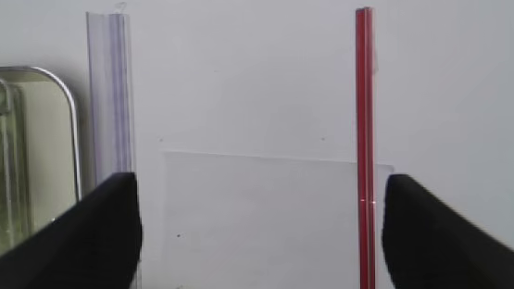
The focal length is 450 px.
> How far must the end effector move forward until its tips are level with the red strip near x=365, y=153? (Unit: cm) Number only.
16.7
